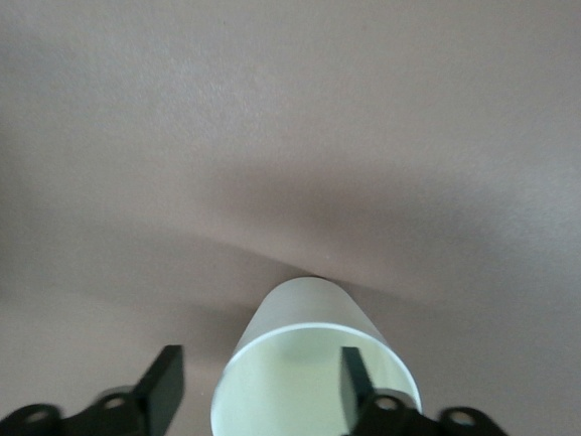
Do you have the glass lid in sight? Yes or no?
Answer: No
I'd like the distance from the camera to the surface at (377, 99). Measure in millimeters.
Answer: Its depth is about 199 mm.
